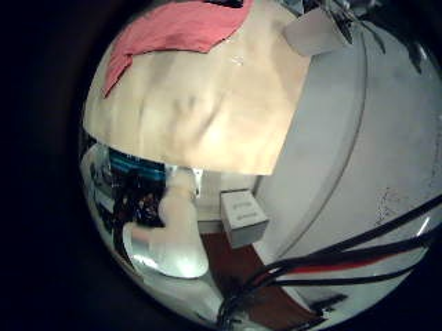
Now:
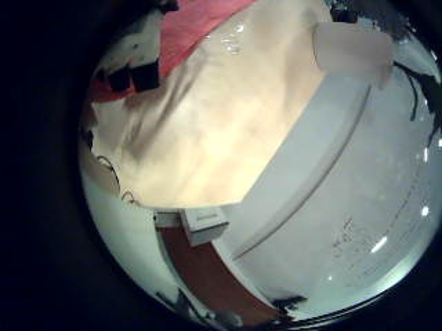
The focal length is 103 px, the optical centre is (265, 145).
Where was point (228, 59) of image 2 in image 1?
[240, 69]
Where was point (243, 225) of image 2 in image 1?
[282, 221]
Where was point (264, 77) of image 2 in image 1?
[262, 73]
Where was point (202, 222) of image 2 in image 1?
[241, 220]
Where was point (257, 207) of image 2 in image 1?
[293, 199]
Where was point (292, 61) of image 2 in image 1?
[277, 59]
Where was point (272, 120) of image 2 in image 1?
[278, 98]
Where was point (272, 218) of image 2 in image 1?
[309, 207]
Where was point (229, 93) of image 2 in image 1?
[245, 85]
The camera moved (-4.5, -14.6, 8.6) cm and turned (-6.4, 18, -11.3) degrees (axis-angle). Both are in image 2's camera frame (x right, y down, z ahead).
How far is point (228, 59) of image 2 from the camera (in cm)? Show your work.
In image 1: (240, 69)
Lens distortion: too large to triangulate
Estimated depth ≈ 12.1 cm
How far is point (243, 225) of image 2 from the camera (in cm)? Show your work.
In image 1: (282, 221)
Lens distortion: too large to triangulate
Estimated depth ≈ 85.1 cm
